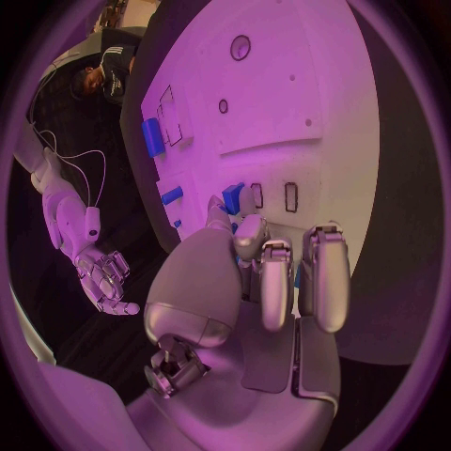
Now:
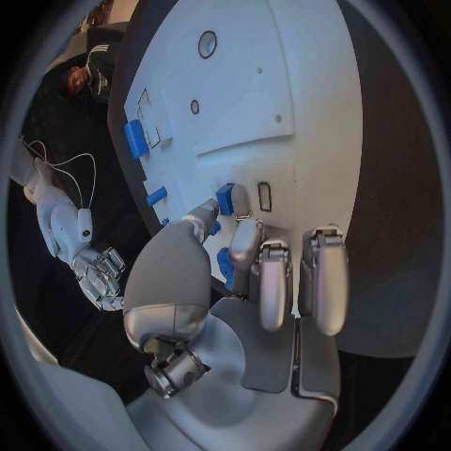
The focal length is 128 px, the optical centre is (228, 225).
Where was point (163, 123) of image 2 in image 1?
[185, 121]
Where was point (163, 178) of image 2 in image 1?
[180, 178]
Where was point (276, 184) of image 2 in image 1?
[304, 185]
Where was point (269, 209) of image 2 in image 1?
[294, 210]
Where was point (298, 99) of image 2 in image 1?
[325, 106]
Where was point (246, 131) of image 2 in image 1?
[276, 132]
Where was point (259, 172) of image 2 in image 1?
[287, 172]
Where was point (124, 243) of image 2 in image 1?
[127, 247]
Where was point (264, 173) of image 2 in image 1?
[292, 174]
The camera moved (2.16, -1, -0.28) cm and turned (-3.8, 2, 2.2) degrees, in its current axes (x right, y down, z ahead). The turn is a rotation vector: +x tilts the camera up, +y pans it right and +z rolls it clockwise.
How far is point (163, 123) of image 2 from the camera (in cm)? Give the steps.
Same point in image 1: (185, 121)
Lens distortion: too large to triangulate
Estimated depth: about 14.3 cm
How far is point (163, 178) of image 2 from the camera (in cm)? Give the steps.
Same point in image 1: (180, 178)
Lens distortion: too large to triangulate
Estimated depth: about 21.4 cm
